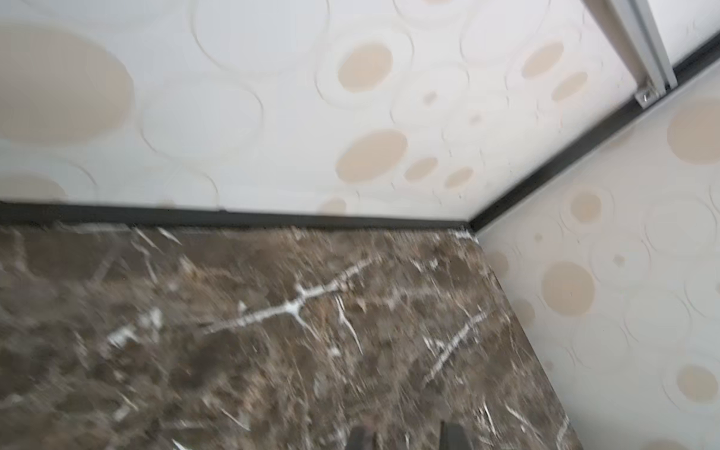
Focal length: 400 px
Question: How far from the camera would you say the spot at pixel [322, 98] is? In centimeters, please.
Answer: approximately 41.1 centimeters

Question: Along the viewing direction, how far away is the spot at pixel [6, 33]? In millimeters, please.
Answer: approximately 266 millimeters

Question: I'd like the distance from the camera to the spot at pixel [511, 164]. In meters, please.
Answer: approximately 0.734 meters

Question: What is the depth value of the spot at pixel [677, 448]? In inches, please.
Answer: approximately 25.1 inches

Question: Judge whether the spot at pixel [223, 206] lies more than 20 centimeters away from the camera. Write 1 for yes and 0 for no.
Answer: 1

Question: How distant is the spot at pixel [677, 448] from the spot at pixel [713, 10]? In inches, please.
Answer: approximately 26.4 inches

